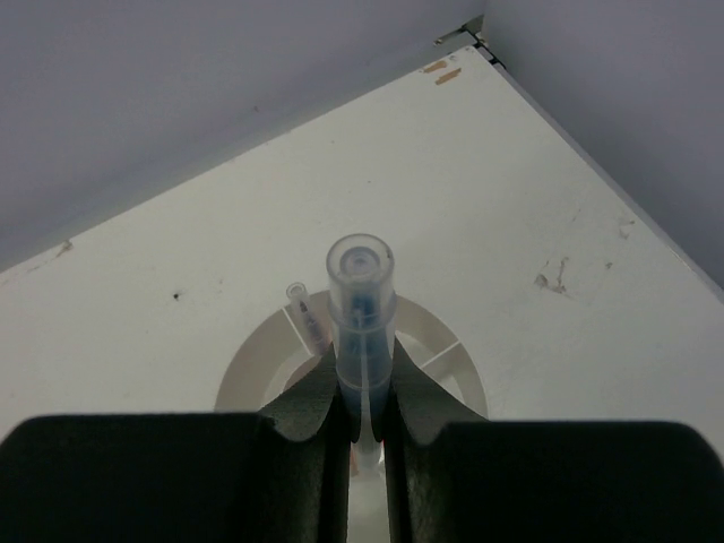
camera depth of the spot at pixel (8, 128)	34cm
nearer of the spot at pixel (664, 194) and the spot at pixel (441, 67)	the spot at pixel (664, 194)
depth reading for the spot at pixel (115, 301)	38cm
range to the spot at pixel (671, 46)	32cm
